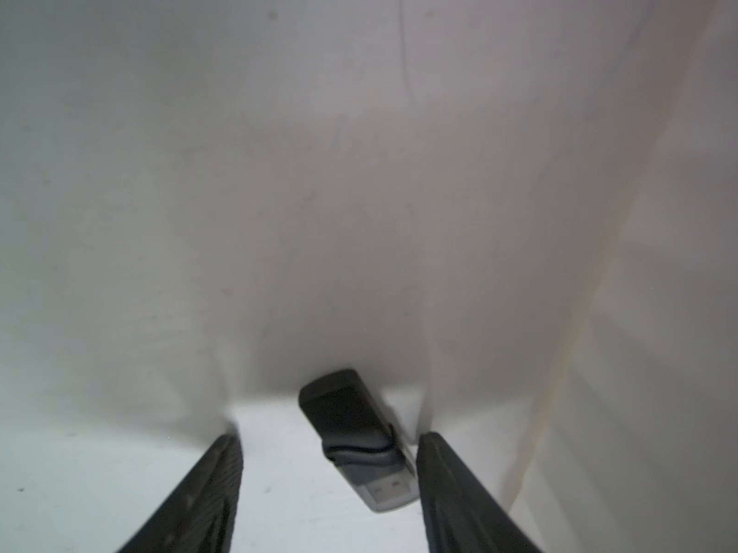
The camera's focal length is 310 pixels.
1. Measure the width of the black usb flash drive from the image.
Roughly 2.0 centimetres
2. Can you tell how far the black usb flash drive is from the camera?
Roughly 8.9 centimetres
